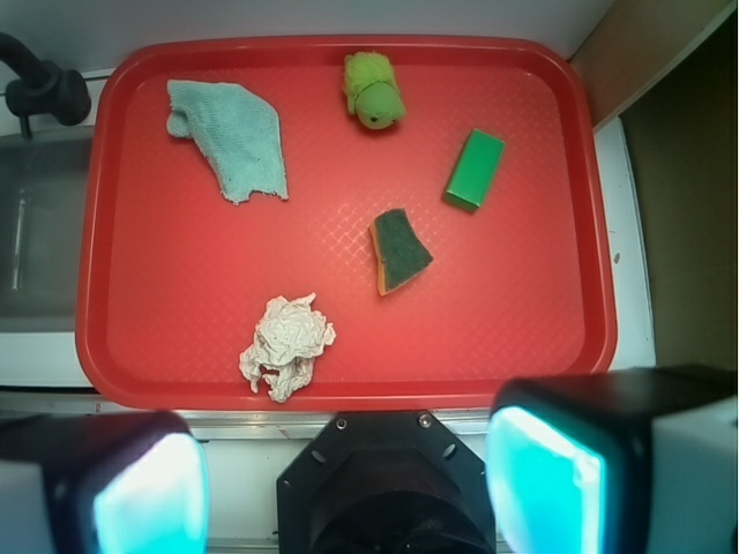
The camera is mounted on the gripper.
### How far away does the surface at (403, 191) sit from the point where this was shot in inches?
12.6 inches.

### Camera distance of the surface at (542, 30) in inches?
12.4 inches.

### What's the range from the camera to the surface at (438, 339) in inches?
12.1 inches.

